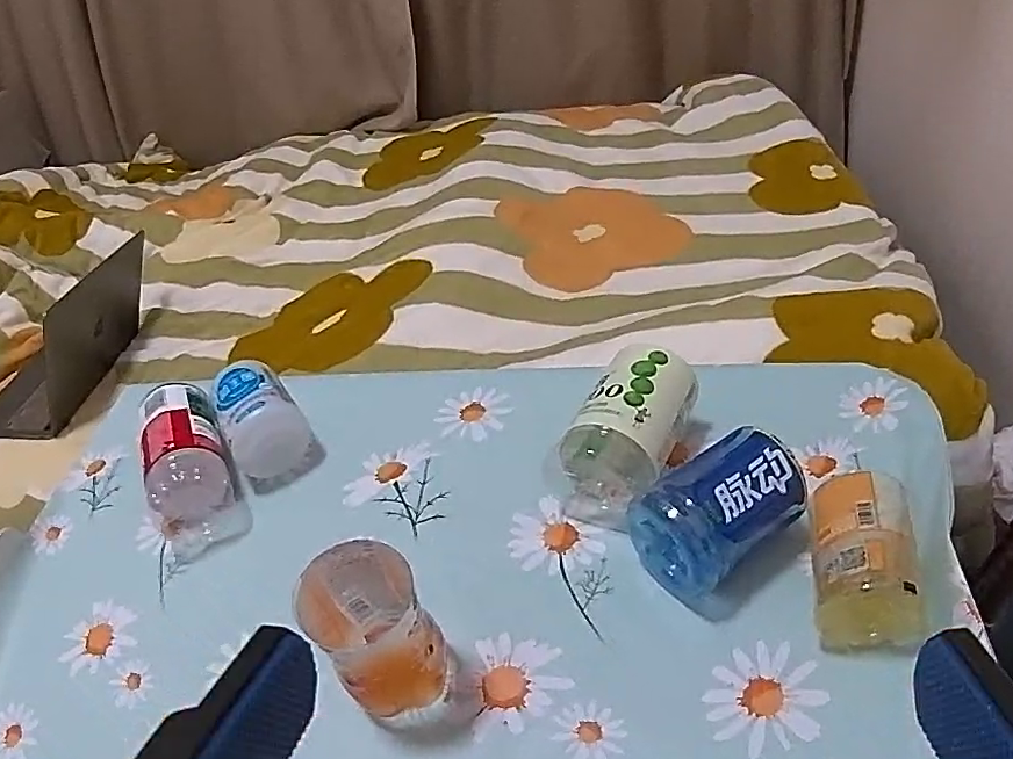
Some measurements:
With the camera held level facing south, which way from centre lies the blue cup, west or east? west
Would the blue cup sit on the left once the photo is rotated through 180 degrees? yes
